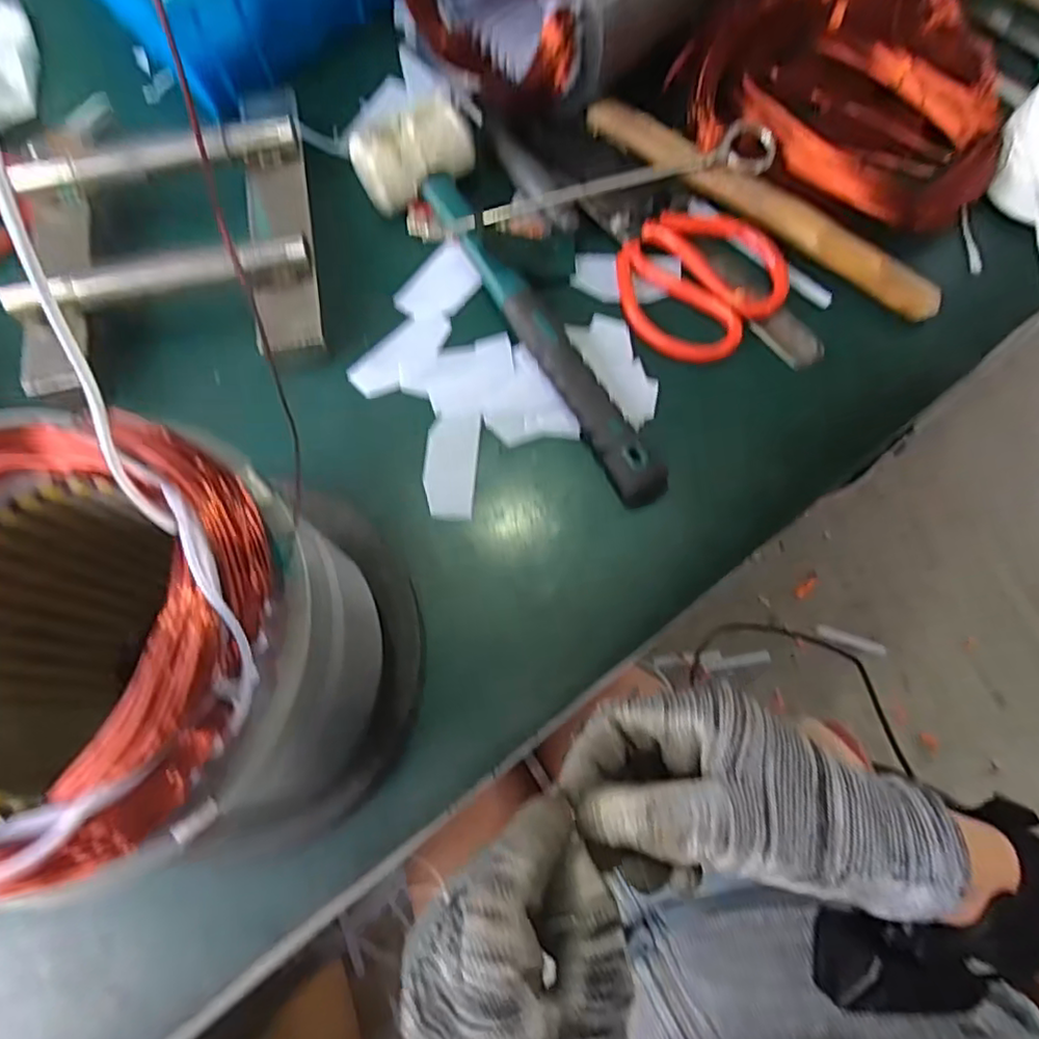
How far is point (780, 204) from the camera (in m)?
0.396
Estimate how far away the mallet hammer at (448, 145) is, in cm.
38.0
